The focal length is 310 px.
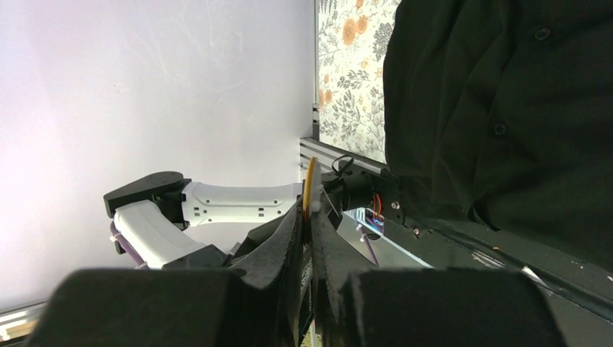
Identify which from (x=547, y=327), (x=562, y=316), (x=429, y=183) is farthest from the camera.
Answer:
(x=429, y=183)

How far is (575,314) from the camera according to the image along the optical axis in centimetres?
30.9

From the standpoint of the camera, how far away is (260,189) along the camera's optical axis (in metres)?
0.51

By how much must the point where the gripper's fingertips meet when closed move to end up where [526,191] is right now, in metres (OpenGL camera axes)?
(0.222, 0.004, -0.166)

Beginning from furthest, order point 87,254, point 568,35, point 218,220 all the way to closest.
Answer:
1. point 87,254
2. point 218,220
3. point 568,35

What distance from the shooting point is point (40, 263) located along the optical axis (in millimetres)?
655

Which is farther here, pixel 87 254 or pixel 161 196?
pixel 87 254

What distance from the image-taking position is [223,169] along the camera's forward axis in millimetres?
773

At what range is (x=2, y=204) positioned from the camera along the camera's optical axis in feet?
1.97

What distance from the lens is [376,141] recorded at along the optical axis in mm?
560

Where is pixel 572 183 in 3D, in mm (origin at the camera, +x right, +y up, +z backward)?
(238, -6, -280)

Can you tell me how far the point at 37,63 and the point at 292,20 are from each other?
20.31 inches

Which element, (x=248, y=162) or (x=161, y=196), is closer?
(x=161, y=196)

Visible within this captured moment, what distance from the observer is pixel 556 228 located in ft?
1.00

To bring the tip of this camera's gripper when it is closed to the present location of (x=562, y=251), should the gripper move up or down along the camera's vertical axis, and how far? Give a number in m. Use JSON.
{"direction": "down", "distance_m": 0.057}

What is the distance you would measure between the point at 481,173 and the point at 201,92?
23.30 inches

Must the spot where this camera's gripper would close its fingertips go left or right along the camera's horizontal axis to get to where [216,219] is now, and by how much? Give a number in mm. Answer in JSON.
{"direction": "left", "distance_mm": 148}

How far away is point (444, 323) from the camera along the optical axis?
1.19 inches

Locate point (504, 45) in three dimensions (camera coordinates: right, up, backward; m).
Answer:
(0.196, 0.132, -0.311)

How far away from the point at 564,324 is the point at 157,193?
0.53m

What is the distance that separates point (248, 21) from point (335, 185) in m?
0.44

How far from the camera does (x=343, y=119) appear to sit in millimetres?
644

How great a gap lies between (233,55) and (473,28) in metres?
0.53

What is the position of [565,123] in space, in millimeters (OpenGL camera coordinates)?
(236, 50, -285)

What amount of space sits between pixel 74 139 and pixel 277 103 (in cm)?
43.7

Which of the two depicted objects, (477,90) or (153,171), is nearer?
(477,90)

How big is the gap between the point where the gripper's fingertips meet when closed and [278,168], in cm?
69.6
